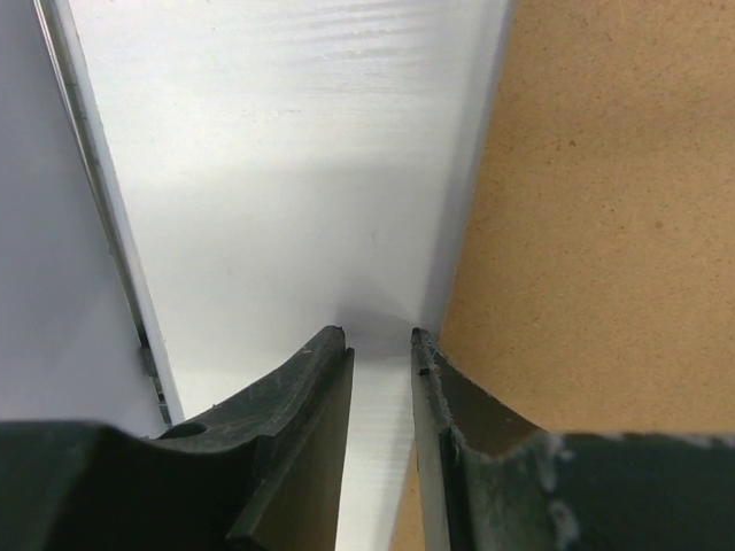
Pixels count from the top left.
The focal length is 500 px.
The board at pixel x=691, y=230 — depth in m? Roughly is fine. Roughly 0.12 m
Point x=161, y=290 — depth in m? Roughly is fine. Roughly 0.16 m
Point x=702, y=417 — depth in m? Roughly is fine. Roughly 0.14 m
